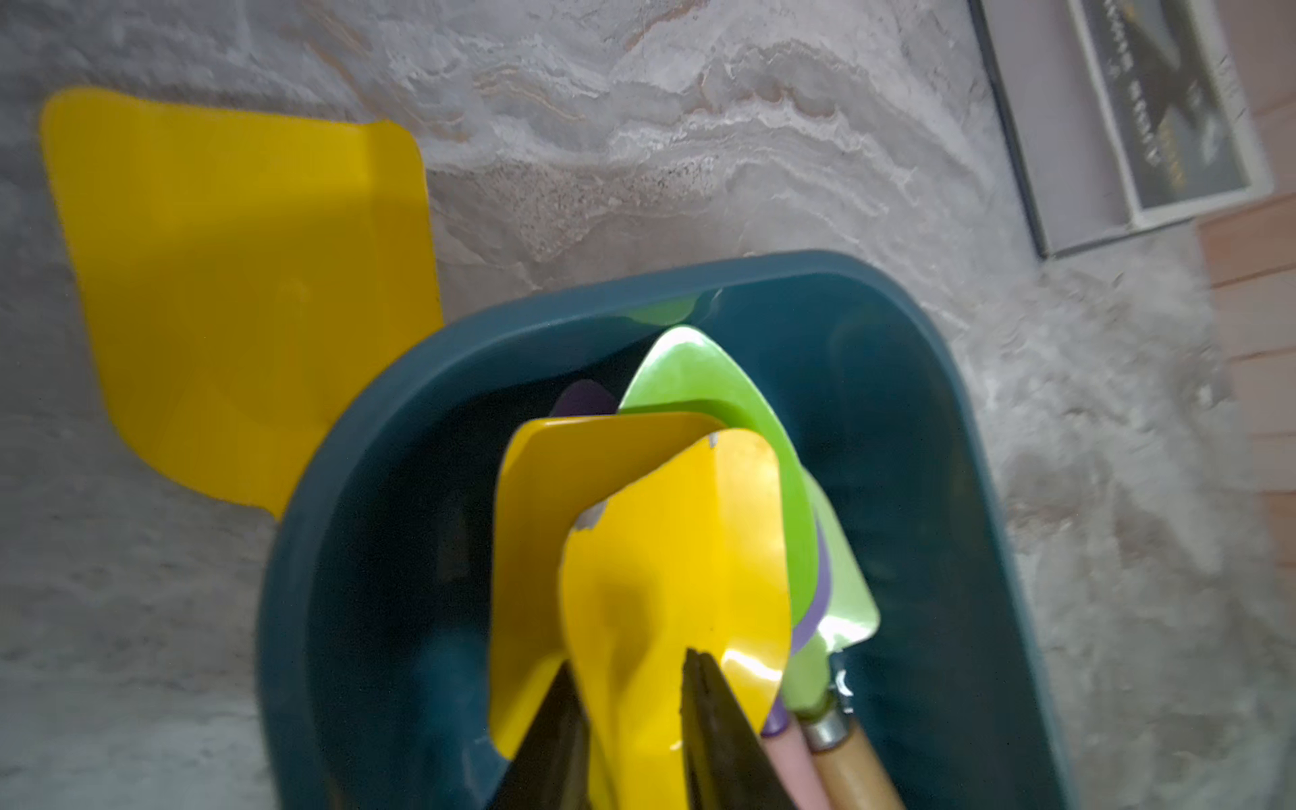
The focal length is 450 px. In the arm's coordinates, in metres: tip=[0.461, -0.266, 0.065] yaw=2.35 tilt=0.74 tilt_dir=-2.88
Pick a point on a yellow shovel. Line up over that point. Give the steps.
Yellow shovel: pixel (250, 229)
Where the gripper would land: (572, 617)
Offset right in the image ≈ -0.083 m
Offset up in the image ≈ 0.092 m
Image right, in the arm's axes = (cos(yaw), sin(yaw)) = (cos(2.35), sin(2.35)) = (-0.703, 0.711)
Image up, in the arm's axes = (-sin(yaw), cos(yaw)) = (-0.711, -0.703)
Move = offset right × image right + offset up × image up = -0.083 × (-0.703, 0.711) + 0.092 × (-0.711, -0.703) = (-0.007, -0.124) m
Goal = tip + move = (0.461, -0.266) + (-0.007, -0.124) = (0.454, -0.390) m
Distance to move = √((-0.007)² + (-0.124)²) = 0.124 m
Lined up to begin with (within 0.02 m)? 0.124 ≥ 0.02, so no
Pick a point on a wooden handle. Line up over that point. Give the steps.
Wooden handle: pixel (857, 783)
Where the gripper would land: (572, 617)
Offset right in the image ≈ 0.093 m
Offset up in the image ≈ -0.054 m
Image right, in the arm's axes = (cos(yaw), sin(yaw)) = (cos(2.35), sin(2.35)) = (-0.703, 0.711)
Image up, in the arm's axes = (-sin(yaw), cos(yaw)) = (-0.711, -0.703)
Move = offset right × image right + offset up × image up = 0.093 × (-0.703, 0.711) + (-0.054) × (-0.711, -0.703) = (-0.027, 0.104) m
Goal = tip + move = (0.461, -0.266) + (-0.027, 0.104) = (0.434, -0.162) m
Distance to move = √((-0.027)² + 0.104²) = 0.107 m
Lined up to begin with (within 0.02 m)? 0.107 ≥ 0.02, so no
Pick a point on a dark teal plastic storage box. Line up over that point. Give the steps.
Dark teal plastic storage box: pixel (861, 372)
Where the gripper would land: (572, 617)
Offset right in the image ≈ 0.079 m
Offset up in the image ≈ 0.069 m
Image right, in the arm's axes = (cos(yaw), sin(yaw)) = (cos(2.35), sin(2.35)) = (-0.703, 0.711)
Image up, in the arm's axes = (-sin(yaw), cos(yaw)) = (-0.711, -0.703)
Move = offset right × image right + offset up × image up = 0.079 × (-0.703, 0.711) + 0.069 × (-0.711, -0.703) = (-0.105, 0.008) m
Goal = tip + move = (0.461, -0.266) + (-0.105, 0.008) = (0.356, -0.258) m
Distance to move = √((-0.105)² + 0.008²) = 0.105 m
Lined up to begin with (within 0.02 m)? 0.105 ≥ 0.02, so no
